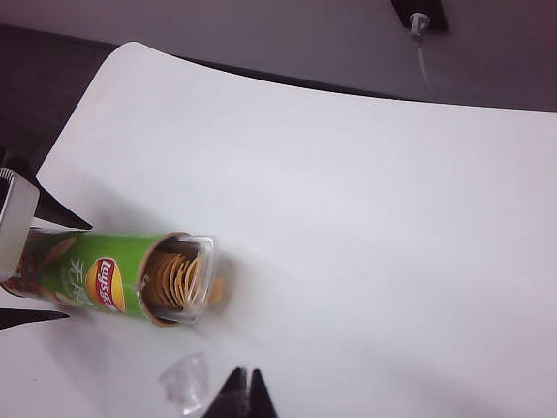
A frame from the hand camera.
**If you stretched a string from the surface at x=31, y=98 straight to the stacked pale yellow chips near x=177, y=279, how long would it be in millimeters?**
2519mm

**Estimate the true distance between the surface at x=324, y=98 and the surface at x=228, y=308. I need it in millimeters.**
193mm

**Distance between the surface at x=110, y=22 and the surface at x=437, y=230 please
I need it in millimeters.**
1814mm

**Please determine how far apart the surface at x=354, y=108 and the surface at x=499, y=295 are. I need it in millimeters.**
181mm

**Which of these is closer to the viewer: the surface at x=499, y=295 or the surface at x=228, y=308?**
the surface at x=499, y=295

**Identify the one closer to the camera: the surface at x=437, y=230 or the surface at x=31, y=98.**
the surface at x=437, y=230

